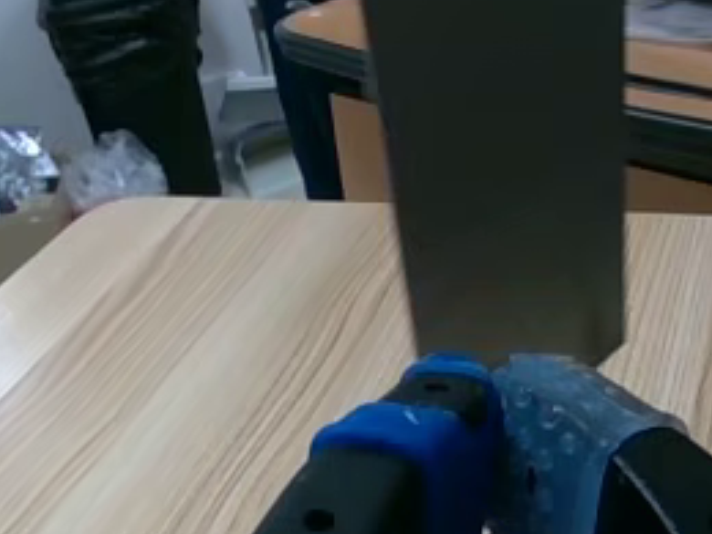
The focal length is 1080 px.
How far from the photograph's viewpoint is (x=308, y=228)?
646 millimetres

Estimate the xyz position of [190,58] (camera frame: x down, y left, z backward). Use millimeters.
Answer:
(-423, 342, -2318)

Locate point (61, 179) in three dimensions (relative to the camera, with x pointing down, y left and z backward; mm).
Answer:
(-164, 568, -2140)

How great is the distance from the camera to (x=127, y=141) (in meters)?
2.288

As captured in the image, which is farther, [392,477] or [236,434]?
[236,434]

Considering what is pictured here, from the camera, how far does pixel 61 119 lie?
2.486 metres

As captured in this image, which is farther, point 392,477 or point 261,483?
point 261,483

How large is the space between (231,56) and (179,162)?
0.314 meters

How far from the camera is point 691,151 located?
2.158 ft

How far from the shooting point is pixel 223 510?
0.431 metres

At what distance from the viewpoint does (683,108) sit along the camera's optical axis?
67.3 cm

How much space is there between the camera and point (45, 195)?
2113 mm

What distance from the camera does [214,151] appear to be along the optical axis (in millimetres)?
2523

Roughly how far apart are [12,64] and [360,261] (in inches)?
78.88

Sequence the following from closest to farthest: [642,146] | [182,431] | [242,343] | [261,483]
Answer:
[261,483], [182,431], [242,343], [642,146]

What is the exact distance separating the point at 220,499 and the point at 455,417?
0.348 m

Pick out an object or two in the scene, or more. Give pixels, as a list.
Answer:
- plate [475, 15]

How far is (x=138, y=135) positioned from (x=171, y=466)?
6.353 ft
